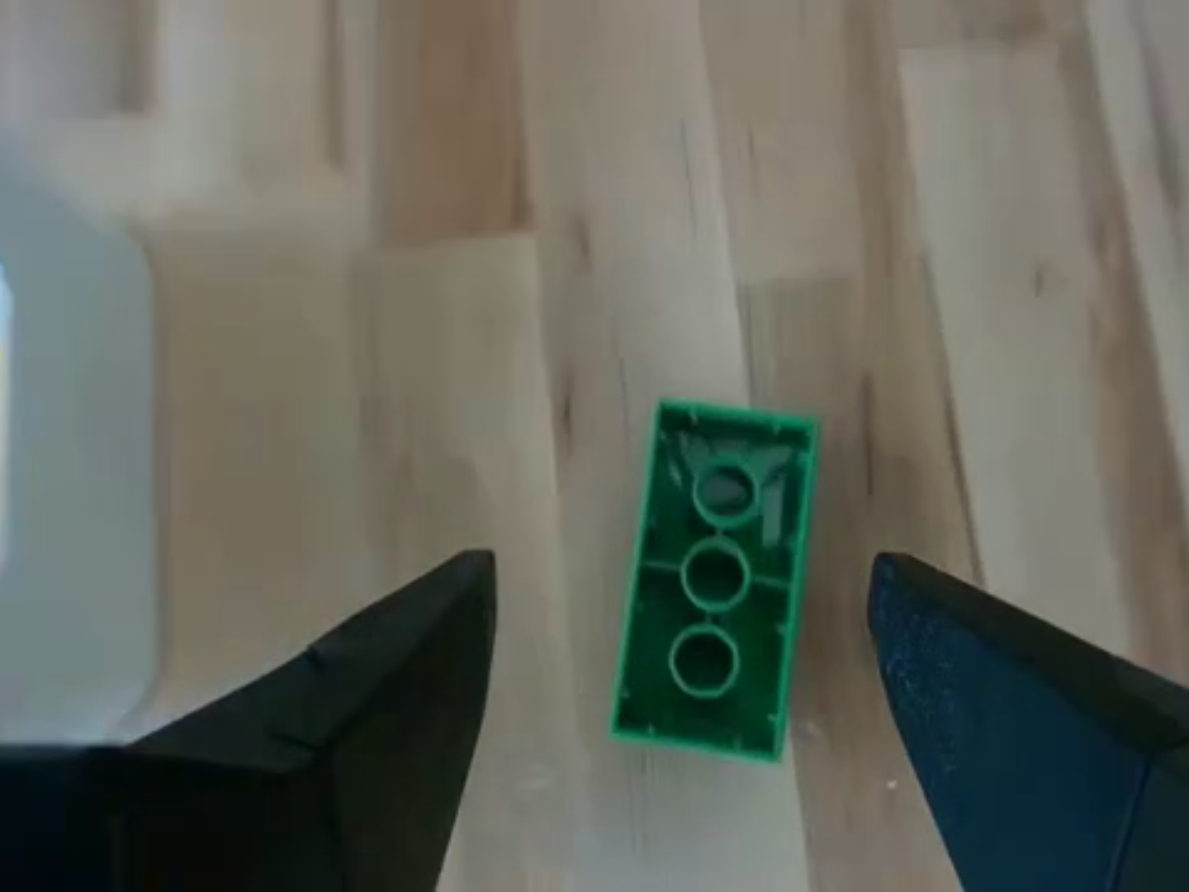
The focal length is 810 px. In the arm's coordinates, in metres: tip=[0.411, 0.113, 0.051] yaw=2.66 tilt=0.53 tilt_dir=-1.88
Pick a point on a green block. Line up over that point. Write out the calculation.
Green block: pixel (731, 462)
Spot straight below the gripper: (703, 593)
Error right in the picture ≈ 0.006 m
Error up in the picture ≈ 0.025 m
Picture right, in the arm's axes = (cos(yaw), sin(yaw)) = (cos(2.66), sin(2.66)) = (-0.886, 0.463)
Picture up, in the arm's axes = (-sin(yaw), cos(yaw)) = (-0.463, -0.886)
Move = error right × picture right + error up × picture up = 0.006 × (-0.886, 0.463) + 0.025 × (-0.463, -0.886) = (-0.017, -0.019) m
Target = tip + move = (0.411, 0.113) + (-0.017, -0.019) = (0.394, 0.094) m
Length of the move = √((-0.017)² + (-0.019)²) = 0.025 m
Lined up before moving (within 0.02 m)? 0.025 ≥ 0.02, so no
